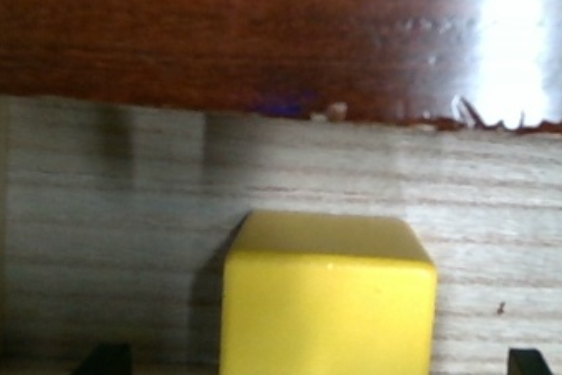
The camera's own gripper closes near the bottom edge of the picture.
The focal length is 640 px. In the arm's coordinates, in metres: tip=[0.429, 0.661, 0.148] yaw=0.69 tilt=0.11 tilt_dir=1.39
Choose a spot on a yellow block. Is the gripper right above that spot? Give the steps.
Yellow block: pixel (326, 336)
Where the gripper would land: (325, 364)
Gap right in the image ≈ 0.000 m
Gap up in the image ≈ 0.012 m
Image right, in the arm's axes = (cos(yaw), sin(yaw)) = (cos(0.69), sin(0.69)) = (0.771, 0.637)
Image up, in the arm's axes = (-sin(yaw), cos(yaw)) = (-0.637, 0.771)
Move = gap right × image right + gap up × image up = 0.000 × (0.771, 0.637) + 0.012 × (-0.637, 0.771) = (-0.008, 0.009) m
Goal = tip + move = (0.429, 0.661) + (-0.008, 0.009) = (0.421, 0.670) m
Distance to move = √((-0.008)² + 0.009²) = 0.012 m
Lined up (within 0.02 m)? 0.012 < 0.02, so yes
